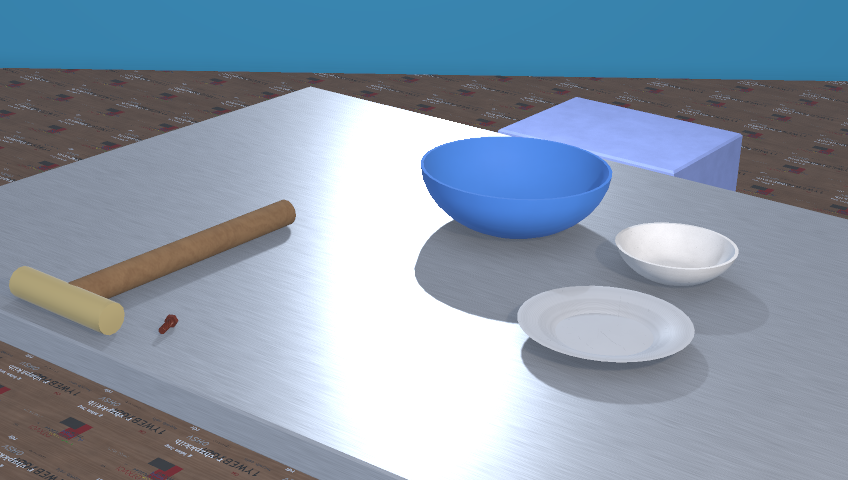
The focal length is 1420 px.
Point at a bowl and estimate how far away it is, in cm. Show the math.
Position in the image: (515, 179)
Edge pixels: (426, 187), (608, 187)
Size in pixels = 608 − 426 = 182 px
True size ≈ 16.9 cm
Distance from the camera = focal length × true size / size in pixels = 1420 × 16.9 / 182 = 131.9 cm
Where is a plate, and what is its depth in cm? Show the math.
Position in the image: (605, 324)
Edge pixels: (517, 316), (693, 332)
Size in pixels = √((693 − 517)² + (332 − 316)²) = 177 px
True size ≈ 14.1 cm
Distance from the camera = focal length × true size / size in pixels = 1420 × 14.1 / 177 = 113.1 cm
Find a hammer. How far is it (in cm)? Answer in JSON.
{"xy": [141, 270], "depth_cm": 119.8}
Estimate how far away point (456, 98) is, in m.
4.48
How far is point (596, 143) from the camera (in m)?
2.58
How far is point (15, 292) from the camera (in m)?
1.17
